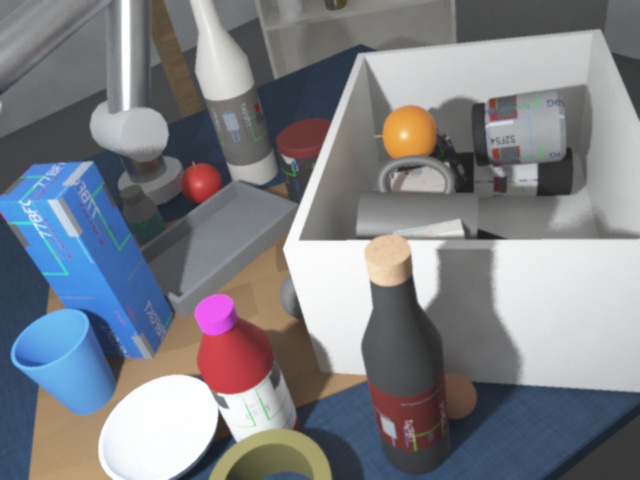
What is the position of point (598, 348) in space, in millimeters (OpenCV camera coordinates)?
(234, 91, 467)

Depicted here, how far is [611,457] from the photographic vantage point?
1310mm

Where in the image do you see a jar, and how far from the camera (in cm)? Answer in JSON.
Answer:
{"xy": [519, 129], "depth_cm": 62.0}

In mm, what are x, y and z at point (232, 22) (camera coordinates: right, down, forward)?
(-672, -1670, 4273)

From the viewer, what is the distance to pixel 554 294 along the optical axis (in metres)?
0.44

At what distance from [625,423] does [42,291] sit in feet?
2.35

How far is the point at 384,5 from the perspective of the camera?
5.424 feet

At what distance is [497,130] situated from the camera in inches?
24.72

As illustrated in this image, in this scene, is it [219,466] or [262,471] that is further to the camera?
[262,471]

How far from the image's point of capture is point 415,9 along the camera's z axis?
72.17 inches

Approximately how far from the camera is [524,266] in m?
0.43

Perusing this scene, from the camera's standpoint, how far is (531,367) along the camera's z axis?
501mm

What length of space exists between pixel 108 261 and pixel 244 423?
216 millimetres

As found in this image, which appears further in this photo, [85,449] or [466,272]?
[85,449]

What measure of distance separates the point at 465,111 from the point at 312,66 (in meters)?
0.52

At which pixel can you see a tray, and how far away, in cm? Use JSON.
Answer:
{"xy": [214, 242], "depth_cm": 77.3}

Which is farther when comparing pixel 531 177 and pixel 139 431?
pixel 531 177

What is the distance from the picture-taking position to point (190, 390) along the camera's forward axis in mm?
558

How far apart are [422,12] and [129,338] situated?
62.76 inches
